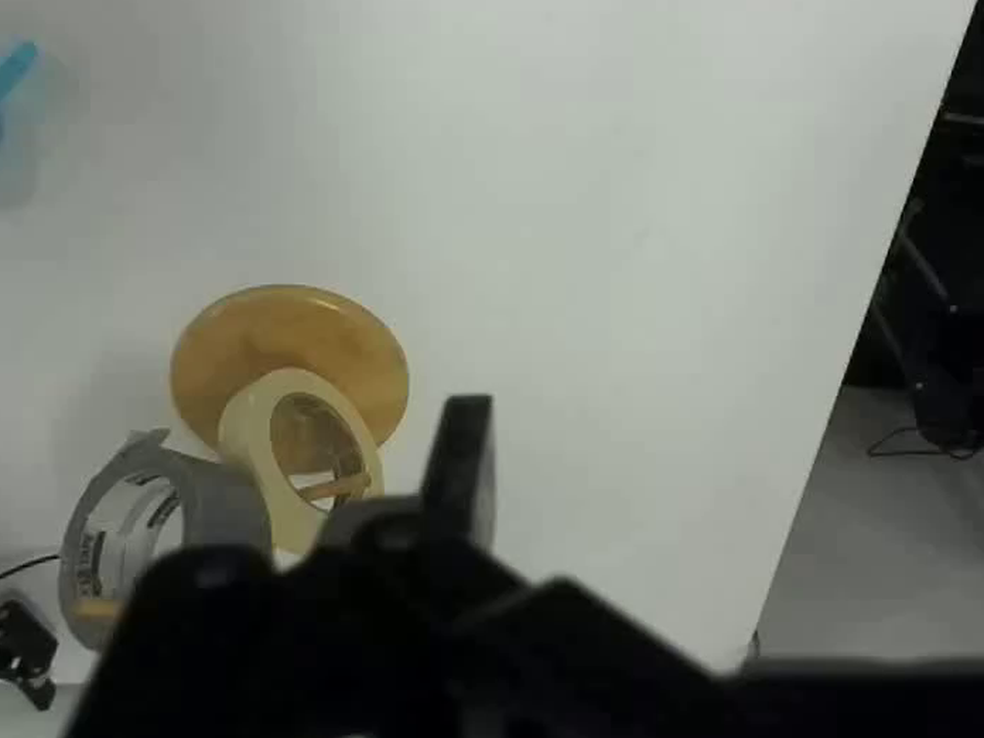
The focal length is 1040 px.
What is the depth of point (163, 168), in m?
0.641
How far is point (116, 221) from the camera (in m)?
0.658
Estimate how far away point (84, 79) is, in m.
0.606
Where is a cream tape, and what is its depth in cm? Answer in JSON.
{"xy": [291, 426], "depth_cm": 64.1}
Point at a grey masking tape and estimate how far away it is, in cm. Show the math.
Location: (153, 482)
Edge pixels: (60, 573), (248, 469)
Size in the image = sqrt((248 - 60)^2 + (573 - 469)^2) = 215 px
Physical size ≈ 11.0 cm
Depth = focal length * physical size / size in the image = 1040 * 11.0 / 215 = 53.2 cm
